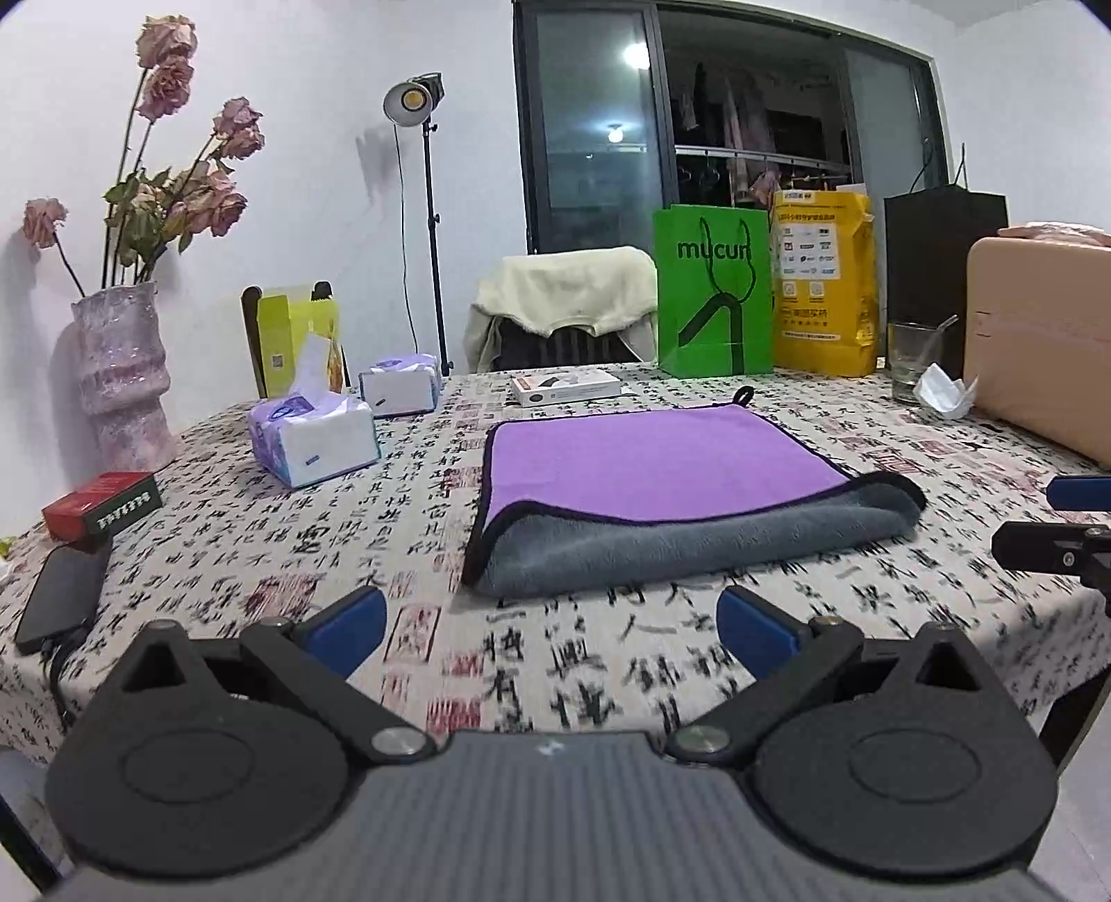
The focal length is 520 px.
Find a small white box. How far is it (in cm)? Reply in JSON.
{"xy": [541, 389], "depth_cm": 65.7}
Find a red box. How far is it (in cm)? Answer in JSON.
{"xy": [113, 502], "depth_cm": 35.0}
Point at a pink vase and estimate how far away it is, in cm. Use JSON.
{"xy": [121, 355], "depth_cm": 44.8}
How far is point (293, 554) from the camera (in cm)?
31.9
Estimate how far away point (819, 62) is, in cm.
239.0
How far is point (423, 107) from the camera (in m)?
1.504
